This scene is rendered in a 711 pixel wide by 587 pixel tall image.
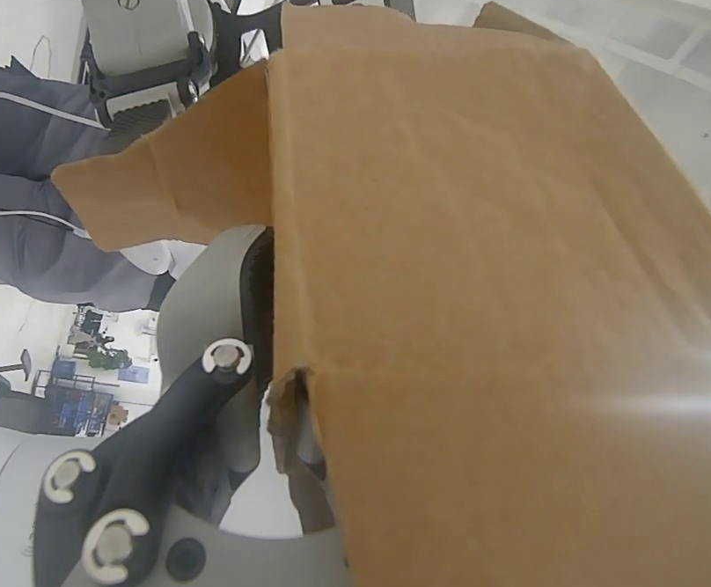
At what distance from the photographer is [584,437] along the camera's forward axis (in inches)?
2.87

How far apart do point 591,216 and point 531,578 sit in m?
0.068

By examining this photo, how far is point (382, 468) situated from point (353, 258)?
35 mm

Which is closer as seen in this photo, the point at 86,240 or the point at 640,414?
the point at 640,414

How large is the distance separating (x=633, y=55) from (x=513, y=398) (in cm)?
605.4

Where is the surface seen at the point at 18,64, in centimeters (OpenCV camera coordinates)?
(-67.3, -46.2, 70.5)

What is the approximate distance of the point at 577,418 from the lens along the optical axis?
0.074m

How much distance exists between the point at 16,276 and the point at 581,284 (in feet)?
2.651

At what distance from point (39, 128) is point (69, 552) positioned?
2.874ft

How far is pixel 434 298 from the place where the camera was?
0.260ft

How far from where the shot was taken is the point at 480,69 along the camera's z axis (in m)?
0.110

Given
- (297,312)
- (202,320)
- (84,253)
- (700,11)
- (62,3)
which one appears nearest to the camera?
(297,312)

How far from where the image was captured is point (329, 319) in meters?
0.072

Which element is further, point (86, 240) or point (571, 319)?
point (86, 240)

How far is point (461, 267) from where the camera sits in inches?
3.29

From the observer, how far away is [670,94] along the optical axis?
4.636 metres

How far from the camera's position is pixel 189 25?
16.0cm

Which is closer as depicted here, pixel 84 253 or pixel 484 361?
pixel 484 361

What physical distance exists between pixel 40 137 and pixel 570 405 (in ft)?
2.950

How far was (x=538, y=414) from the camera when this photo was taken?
0.073 meters

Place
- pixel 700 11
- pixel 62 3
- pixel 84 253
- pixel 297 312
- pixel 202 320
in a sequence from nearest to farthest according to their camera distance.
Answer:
pixel 297 312 → pixel 202 320 → pixel 84 253 → pixel 62 3 → pixel 700 11

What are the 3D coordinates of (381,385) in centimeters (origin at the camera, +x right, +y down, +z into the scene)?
(0.4, 1.5, 7.0)

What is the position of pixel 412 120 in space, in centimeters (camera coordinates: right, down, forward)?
(1.3, -4.0, 9.8)
